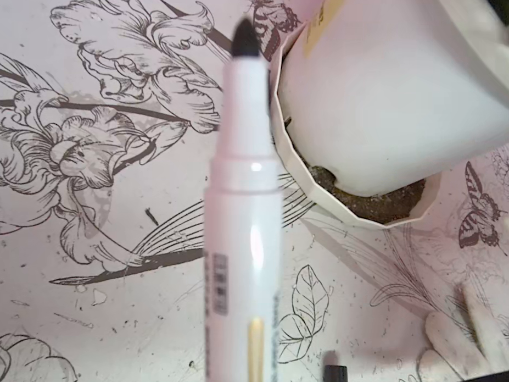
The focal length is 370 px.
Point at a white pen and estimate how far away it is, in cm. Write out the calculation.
Location: (252, 304)
Edges: (205, 288), (278, 290)
Apparent span = sqrt((278 - 205)**2 + (290 - 288)**2) = 73 px
Physical span ~ 1.2 cm
Depth = focal length * physical span / apparent span = 370 * 1.2 / 73 = 6.1 cm
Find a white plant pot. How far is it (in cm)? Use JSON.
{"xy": [413, 84], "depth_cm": 17.9}
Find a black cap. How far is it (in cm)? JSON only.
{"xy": [336, 375], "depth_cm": 22.5}
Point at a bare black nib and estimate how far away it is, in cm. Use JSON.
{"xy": [241, 43], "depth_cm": 5.7}
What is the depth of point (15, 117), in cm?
19.6
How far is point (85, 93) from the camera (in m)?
0.216
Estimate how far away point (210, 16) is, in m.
0.271
